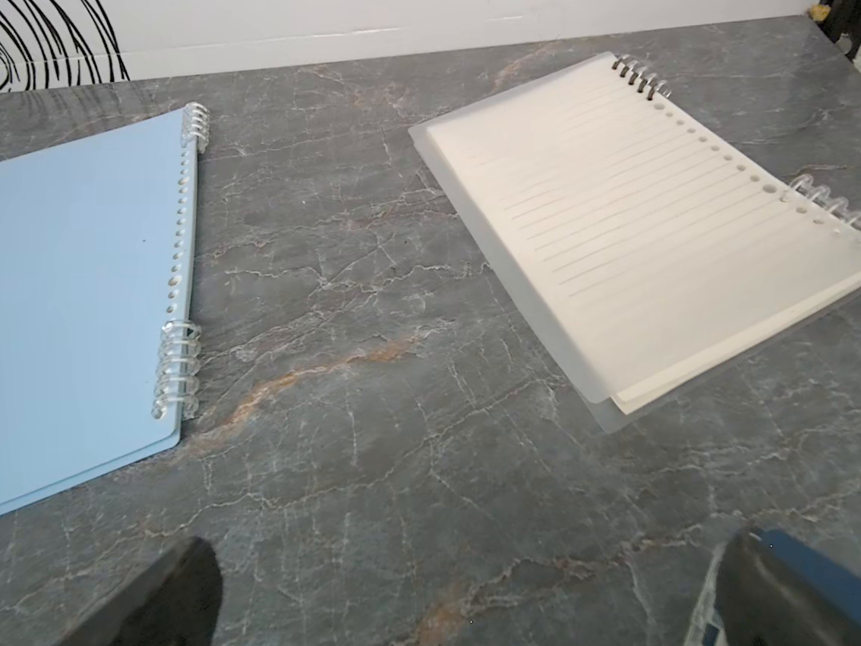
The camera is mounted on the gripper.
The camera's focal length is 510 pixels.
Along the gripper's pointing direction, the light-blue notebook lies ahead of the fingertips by 130 millimetres.
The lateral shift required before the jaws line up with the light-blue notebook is 222 millimetres to the left.
